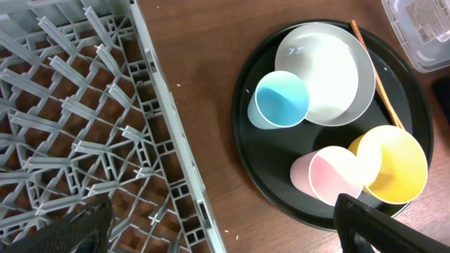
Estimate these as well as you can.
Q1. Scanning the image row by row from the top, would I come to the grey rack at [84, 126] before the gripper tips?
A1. Yes.

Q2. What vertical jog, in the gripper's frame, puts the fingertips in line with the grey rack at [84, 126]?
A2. You'd move 76 mm down.

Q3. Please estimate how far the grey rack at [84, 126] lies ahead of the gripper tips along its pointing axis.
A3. 232 mm forward.

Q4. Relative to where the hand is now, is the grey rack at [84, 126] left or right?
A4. Looks like left.

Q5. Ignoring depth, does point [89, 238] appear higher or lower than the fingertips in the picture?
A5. Point [89, 238] is lower in the picture.

